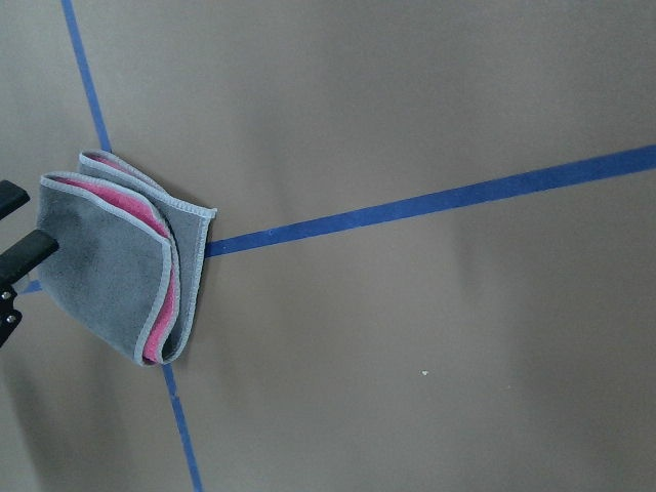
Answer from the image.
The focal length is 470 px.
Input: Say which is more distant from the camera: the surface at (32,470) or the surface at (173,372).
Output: The surface at (32,470).
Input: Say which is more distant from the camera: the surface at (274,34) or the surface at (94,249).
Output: The surface at (94,249).
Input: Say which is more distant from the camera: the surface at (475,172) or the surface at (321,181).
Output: The surface at (321,181).
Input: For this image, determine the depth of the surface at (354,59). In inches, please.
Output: 10.0 in.
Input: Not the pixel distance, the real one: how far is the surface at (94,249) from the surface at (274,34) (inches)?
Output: 8.1 in.
